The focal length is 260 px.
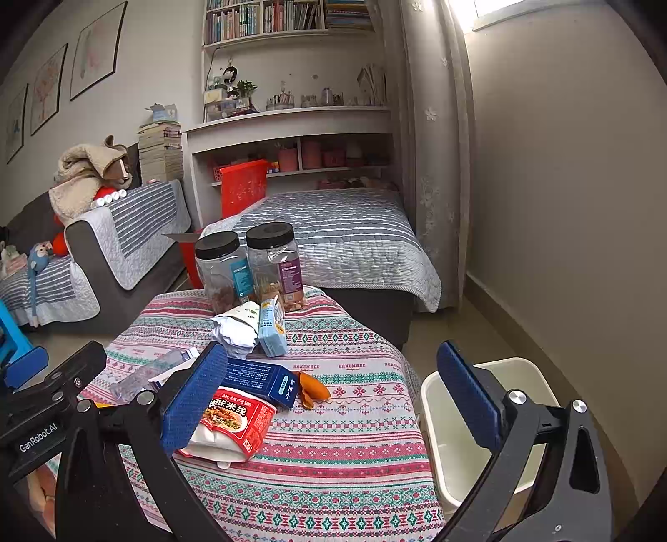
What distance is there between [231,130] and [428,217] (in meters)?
0.835

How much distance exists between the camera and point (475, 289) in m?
0.884

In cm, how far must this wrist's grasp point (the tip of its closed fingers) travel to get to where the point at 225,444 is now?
21.1

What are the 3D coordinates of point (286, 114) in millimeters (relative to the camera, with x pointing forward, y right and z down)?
(886, -192, -636)

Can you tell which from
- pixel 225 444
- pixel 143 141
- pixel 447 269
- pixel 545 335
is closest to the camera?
pixel 225 444

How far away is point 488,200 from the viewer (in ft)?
2.497

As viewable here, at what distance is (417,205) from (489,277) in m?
0.402

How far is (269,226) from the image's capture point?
0.492 m

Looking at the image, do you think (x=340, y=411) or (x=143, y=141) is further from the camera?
(x=143, y=141)

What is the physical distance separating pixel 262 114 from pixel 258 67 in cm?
60.2

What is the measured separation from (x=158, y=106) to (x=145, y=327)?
1190mm

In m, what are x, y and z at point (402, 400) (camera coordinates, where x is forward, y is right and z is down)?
(0.316, 0.094, 0.177)

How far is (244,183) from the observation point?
0.876 metres

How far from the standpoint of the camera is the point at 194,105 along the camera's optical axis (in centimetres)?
106.2

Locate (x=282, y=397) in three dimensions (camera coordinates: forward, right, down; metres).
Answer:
(0.303, -0.068, 0.163)

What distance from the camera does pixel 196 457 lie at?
232 millimetres

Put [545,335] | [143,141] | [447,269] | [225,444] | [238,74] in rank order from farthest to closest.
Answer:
[238,74] → [143,141] → [447,269] → [545,335] → [225,444]

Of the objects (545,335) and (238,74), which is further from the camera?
(238,74)

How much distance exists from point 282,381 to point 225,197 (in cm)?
67.7

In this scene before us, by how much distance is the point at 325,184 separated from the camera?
1.360 metres

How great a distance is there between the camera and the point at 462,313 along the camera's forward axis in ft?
2.841

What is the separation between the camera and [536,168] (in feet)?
1.659

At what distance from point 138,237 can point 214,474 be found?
3.093 feet

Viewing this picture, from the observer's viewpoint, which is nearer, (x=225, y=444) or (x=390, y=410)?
(x=225, y=444)

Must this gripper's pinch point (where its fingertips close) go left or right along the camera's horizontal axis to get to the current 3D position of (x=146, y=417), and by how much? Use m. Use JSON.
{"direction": "left", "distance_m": 0.056}

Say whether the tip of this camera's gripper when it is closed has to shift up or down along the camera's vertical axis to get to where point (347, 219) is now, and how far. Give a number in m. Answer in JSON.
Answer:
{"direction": "up", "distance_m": 0.167}

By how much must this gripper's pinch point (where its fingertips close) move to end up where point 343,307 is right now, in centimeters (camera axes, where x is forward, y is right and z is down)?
(50.0, 2.3, 4.8)
